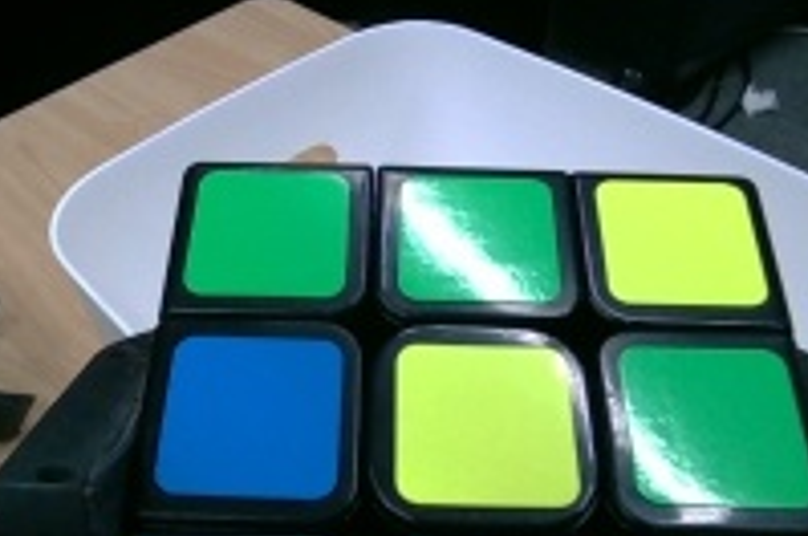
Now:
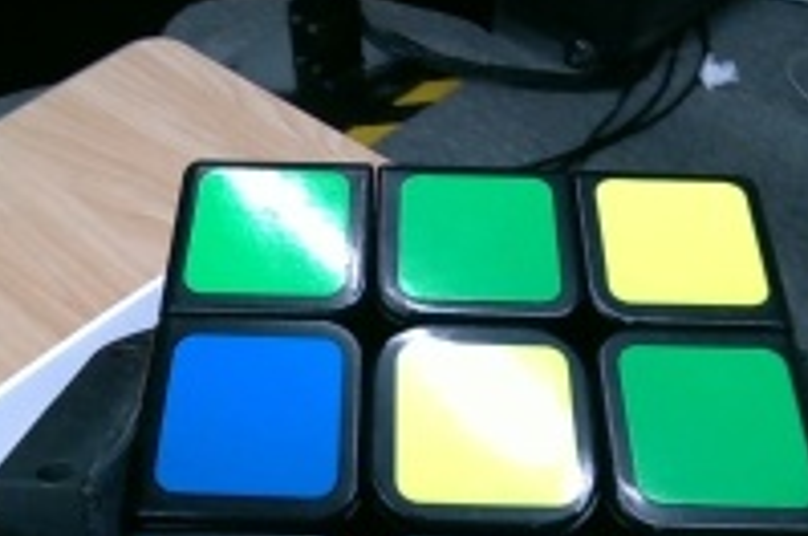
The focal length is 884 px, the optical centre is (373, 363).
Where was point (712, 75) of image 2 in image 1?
[753, 102]
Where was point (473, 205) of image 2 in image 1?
moved
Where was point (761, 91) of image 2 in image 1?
[800, 117]
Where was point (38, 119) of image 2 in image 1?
[169, 53]
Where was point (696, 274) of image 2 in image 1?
moved
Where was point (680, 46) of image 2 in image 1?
[722, 77]
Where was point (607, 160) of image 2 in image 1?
hidden
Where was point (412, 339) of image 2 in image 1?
moved
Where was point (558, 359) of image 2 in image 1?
moved
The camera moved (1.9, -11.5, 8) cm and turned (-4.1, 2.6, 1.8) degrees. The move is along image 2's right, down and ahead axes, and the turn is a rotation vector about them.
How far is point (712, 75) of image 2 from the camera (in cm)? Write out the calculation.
In image 1: (753, 102)
Lens distortion: small
Without the rotation = (753, 102) rotated by (4.1, -2.6, -1.8) degrees = (706, 26)
Disparity in y = 26 - 75 = -49 px
Pixels from centre = 26 - 363 = -337 px
Depth = (focal length · move down - pixels from centre · move ahead) / disparity = (884 · (-11.5) - (-337) · 8) / (-49) = (-10166 - (-2696)) / (-49) = -7470 / (-49) = 152.4 cm
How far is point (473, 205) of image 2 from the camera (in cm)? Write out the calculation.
In image 1: it moved, so can't triangulate
Depth ≈ 9.4 cm
